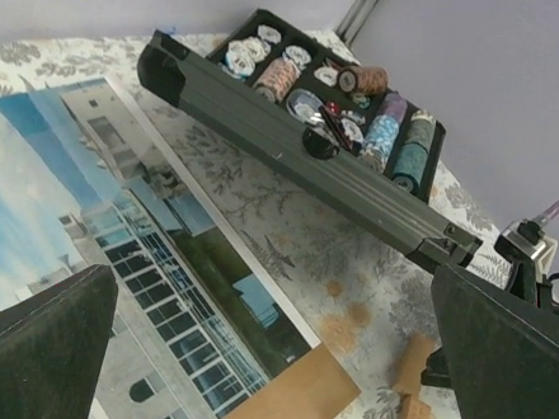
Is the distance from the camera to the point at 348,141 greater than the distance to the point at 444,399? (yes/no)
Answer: yes
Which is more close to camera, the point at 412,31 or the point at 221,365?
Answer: the point at 221,365
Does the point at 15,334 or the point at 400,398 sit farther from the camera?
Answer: the point at 400,398
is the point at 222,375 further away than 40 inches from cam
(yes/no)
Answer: no
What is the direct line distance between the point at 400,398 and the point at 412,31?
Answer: about 24.3 inches
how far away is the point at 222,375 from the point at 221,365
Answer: about 0.4 inches
